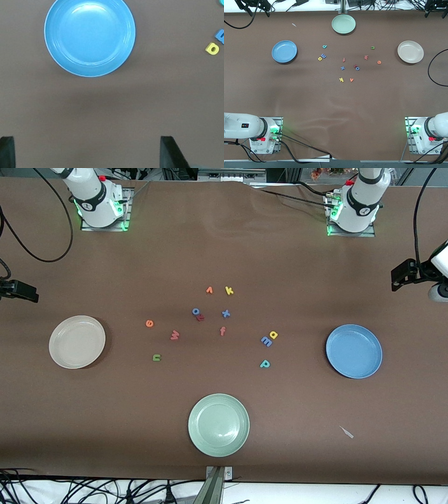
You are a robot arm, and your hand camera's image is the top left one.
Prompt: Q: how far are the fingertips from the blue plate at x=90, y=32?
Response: 15.8 in

